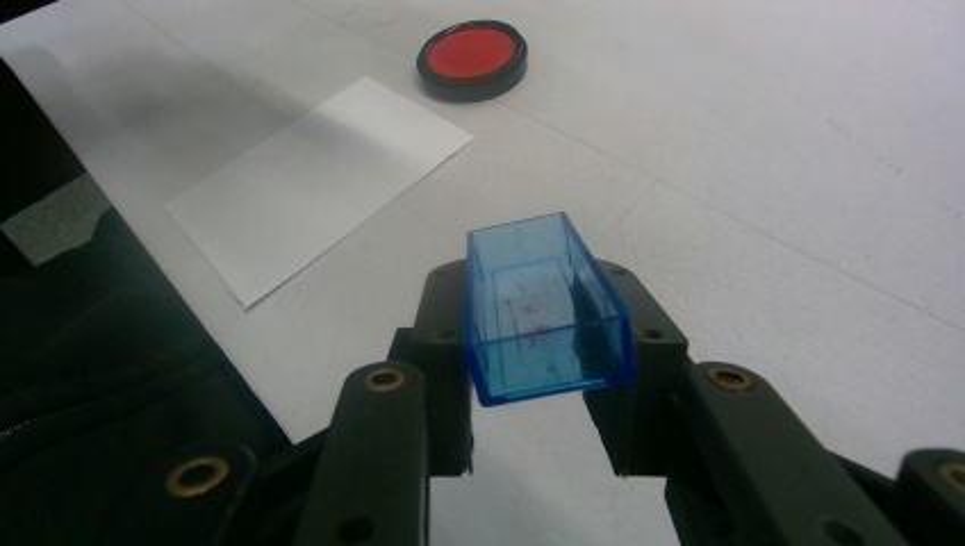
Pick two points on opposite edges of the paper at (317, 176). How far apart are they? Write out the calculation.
True size ≈ 14.6 cm
Endpoints: (206, 256), (417, 105)
Apparent size = √((417 - 206)² + (256 - 105)²) = 259 px
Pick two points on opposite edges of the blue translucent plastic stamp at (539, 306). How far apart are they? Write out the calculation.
True size ≈ 2.5 cm
Endpoints: (464, 319), (615, 294)
Apparent size = √((615 - 464)² + (319 - 294)²) = 153 px
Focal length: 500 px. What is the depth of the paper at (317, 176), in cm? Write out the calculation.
Distance = focal length × true size / apparent size = 500 × 14.6 / 259 = 28.2 cm
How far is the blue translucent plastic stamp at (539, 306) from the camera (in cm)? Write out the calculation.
Distance = focal length × true size / apparent size = 500 × 2.5 / 153 = 8.2 cm
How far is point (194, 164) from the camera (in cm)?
29.8
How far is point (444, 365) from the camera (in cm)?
7.7
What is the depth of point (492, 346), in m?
0.076
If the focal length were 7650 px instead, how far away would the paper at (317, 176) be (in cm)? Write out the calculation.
Distance = focal length × true size / apparent size = 7650 × 14.6 / 259 = 431.2 cm
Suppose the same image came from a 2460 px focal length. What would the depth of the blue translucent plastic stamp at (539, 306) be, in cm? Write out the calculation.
Distance = focal length × true size / apparent size = 2460 × 2.5 / 153 = 40.2 cm
